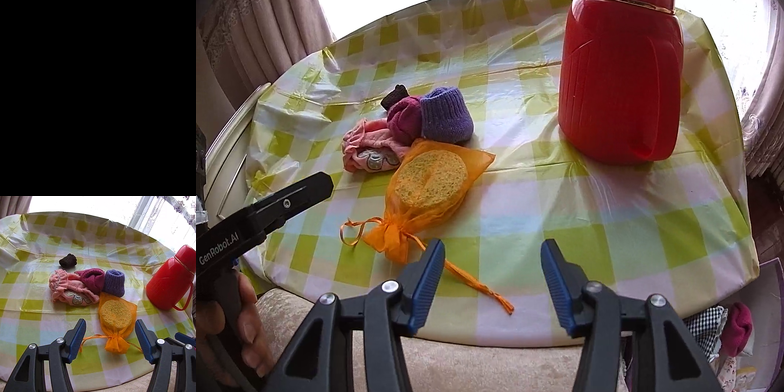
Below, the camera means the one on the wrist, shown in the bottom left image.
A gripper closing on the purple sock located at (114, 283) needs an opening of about 5.3 centimetres.
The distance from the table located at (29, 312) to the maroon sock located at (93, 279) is 17.4 centimetres.
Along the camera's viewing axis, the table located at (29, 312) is 17.3 centimetres out.
